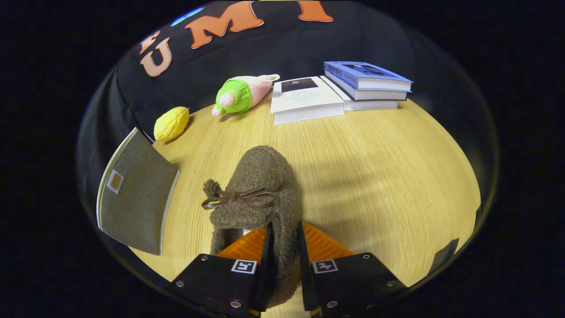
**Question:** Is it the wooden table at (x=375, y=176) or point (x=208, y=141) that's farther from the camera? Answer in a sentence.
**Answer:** Measured from the camera, the farther of the wooden table at (x=375, y=176) and point (x=208, y=141) is point (x=208, y=141).

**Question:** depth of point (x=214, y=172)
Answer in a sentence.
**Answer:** From the viewpoint of this photo, point (x=214, y=172) is 273 millimeters away.

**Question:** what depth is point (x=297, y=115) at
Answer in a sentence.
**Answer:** The estimated depth of point (x=297, y=115) from the camera is 299 millimeters.

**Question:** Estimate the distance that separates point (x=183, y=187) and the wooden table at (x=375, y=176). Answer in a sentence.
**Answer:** Measured point to point, point (x=183, y=187) and the wooden table at (x=375, y=176) are 377 millimeters apart.

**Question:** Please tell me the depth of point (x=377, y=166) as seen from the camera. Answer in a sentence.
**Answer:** Relative to the camera, point (x=377, y=166) sits at a depth of 199 millimeters.

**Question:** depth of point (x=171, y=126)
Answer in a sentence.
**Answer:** Along the camera's viewing axis, point (x=171, y=126) is 386 millimeters out.

